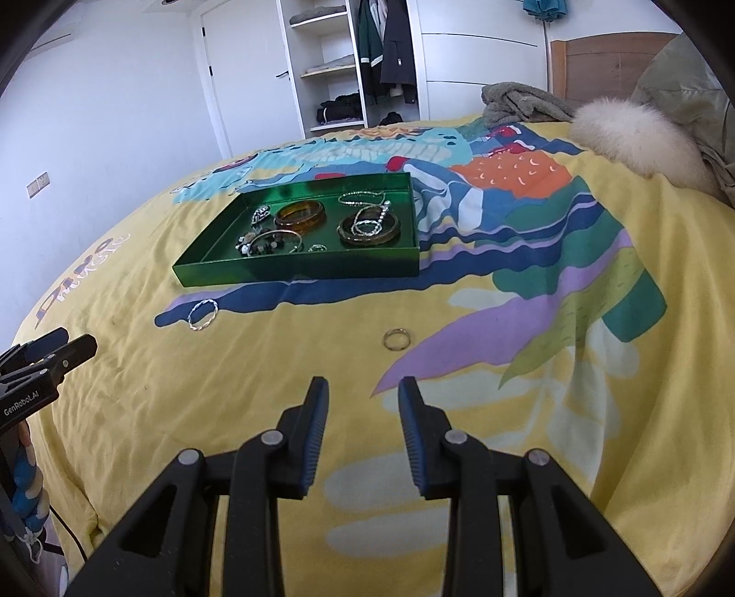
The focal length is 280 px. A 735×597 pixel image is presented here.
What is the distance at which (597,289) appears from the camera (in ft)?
0.575

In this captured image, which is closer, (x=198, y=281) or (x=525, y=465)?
(x=525, y=465)

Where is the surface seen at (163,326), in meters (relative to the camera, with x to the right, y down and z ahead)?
(-0.238, 0.020, 0.273)

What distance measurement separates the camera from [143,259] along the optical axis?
41.2 cm

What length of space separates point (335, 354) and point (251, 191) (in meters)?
0.384

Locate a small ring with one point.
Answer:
(398, 339)

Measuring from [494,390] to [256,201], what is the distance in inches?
18.66

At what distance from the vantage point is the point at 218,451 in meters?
0.165

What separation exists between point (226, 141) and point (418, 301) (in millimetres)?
2757

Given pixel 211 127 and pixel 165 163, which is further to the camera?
pixel 211 127

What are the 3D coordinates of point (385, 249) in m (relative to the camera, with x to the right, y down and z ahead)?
(0.020, -0.055, 0.256)

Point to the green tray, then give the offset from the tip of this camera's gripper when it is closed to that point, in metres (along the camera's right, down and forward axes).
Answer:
(299, 276), offset (-0.068, -0.071, 0.158)

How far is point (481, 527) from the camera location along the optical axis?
0.043 m

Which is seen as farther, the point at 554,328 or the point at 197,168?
the point at 197,168

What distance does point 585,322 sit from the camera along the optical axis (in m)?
0.170

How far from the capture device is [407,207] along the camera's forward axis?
0.378 metres

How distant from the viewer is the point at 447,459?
71mm

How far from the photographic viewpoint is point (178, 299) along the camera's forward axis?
30.0 cm

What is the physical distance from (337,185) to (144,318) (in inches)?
14.05
